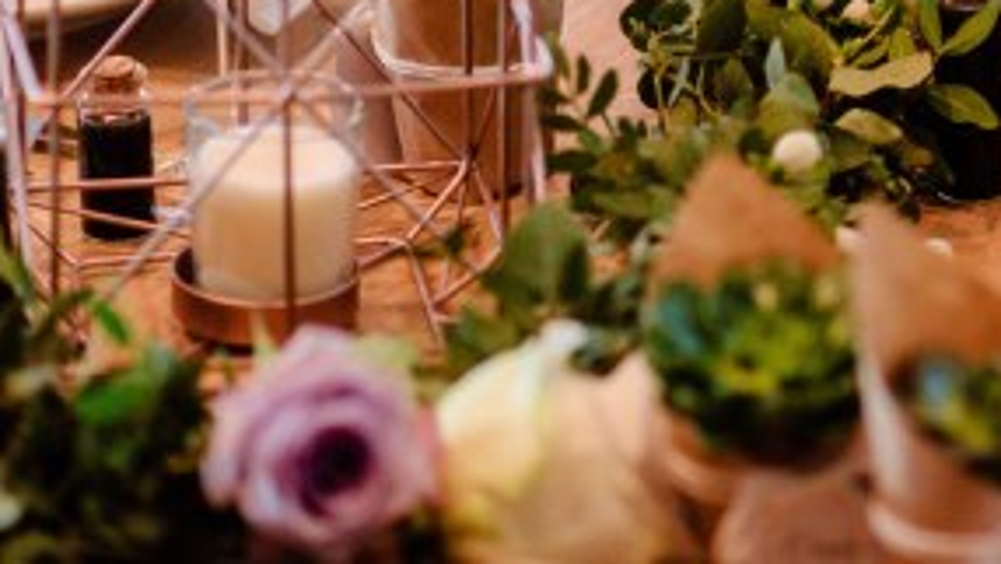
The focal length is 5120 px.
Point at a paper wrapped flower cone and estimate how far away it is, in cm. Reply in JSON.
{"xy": [691, 464], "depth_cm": 120.3}
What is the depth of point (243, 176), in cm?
133.8
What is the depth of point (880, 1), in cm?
144.9
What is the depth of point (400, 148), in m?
1.467
